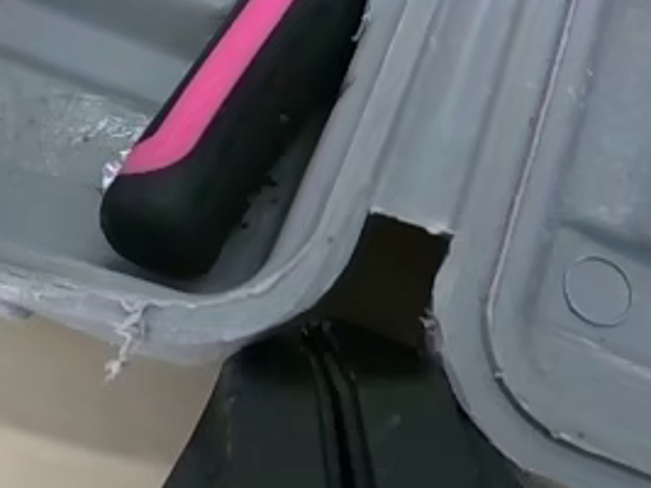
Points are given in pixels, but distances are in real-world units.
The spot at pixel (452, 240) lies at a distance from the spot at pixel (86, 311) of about 3 cm.
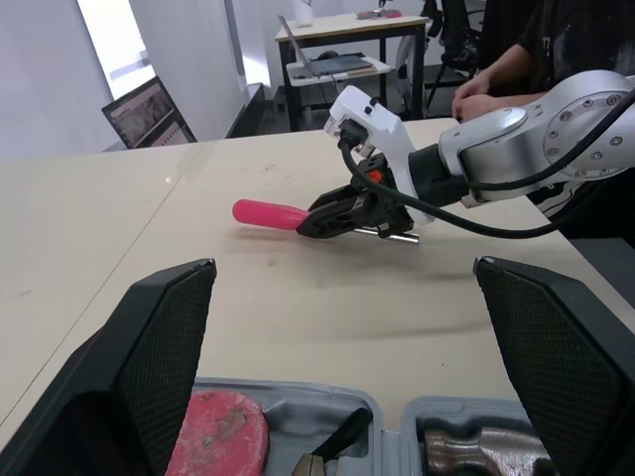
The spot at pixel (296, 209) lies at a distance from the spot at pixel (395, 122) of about 13 cm.
